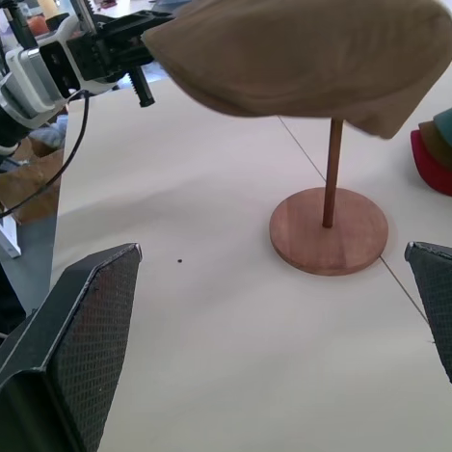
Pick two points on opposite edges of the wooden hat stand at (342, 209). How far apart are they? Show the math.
Actual size: about 11.5 cm
Endpoints: (310, 189), (386, 237)
Size in pixels = sqrt((386 - 310)^2 + (237 - 189)^2) = 90 px
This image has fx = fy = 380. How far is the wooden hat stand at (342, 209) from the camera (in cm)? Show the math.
Distance from the camera = focal length * actual size / size in pixels = 380 * 11.5 / 90 = 48.6 cm
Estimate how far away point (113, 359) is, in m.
0.081
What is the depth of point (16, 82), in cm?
35.6
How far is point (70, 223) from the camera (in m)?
0.540
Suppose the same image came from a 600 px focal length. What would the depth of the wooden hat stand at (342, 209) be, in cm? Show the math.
Distance from the camera = focal length * actual size / size in pixels = 600 * 11.5 / 90 = 76.7 cm
